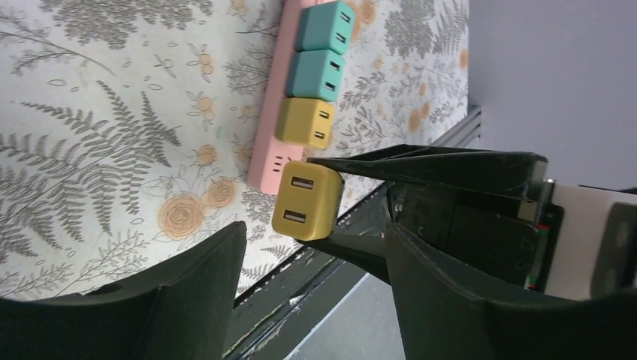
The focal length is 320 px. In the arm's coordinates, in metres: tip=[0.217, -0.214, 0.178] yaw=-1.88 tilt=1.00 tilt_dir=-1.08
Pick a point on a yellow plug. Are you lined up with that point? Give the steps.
Yellow plug: at (310, 187)
Spot straight below the gripper: (270, 209)
Error right in the image ≈ 0.015 m
Error up in the image ≈ 0.011 m
Image right, in the arm's axes = (cos(yaw), sin(yaw)) = (cos(-1.88), sin(-1.88)) = (-0.304, -0.953)
Image up, in the arm's axes = (-sin(yaw), cos(yaw)) = (0.953, -0.304)
Move = error right × image right + error up × image up = 0.015 × (-0.304, -0.953) + 0.011 × (0.953, -0.304) = (0.006, -0.018) m
Goal = tip + move = (0.217, -0.214) + (0.006, -0.018) = (0.223, -0.232) m
Length of the move = √(0.006² + (-0.018)²) = 0.019 m
Lined up (within 0.02 m)? 0.019 < 0.02, so yes
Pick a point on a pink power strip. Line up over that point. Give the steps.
Pink power strip: at (275, 153)
Spot straight below the gripper: (270, 209)
Error right in the image ≈ 0.093 m
Error up in the image ≈ 0.011 m
Image right, in the arm's axes = (cos(yaw), sin(yaw)) = (cos(-1.88), sin(-1.88)) = (-0.304, -0.953)
Image up, in the arm's axes = (-sin(yaw), cos(yaw)) = (0.953, -0.304)
Move = error right × image right + error up × image up = 0.093 × (-0.304, -0.953) + 0.011 × (0.953, -0.304) = (-0.018, -0.092) m
Goal = tip + move = (0.217, -0.214) + (-0.018, -0.092) = (0.199, -0.306) m
Length of the move = √((-0.018)² + (-0.092)²) = 0.094 m
Already lined up (within 0.02 m)? 0.094 ≥ 0.02, so no
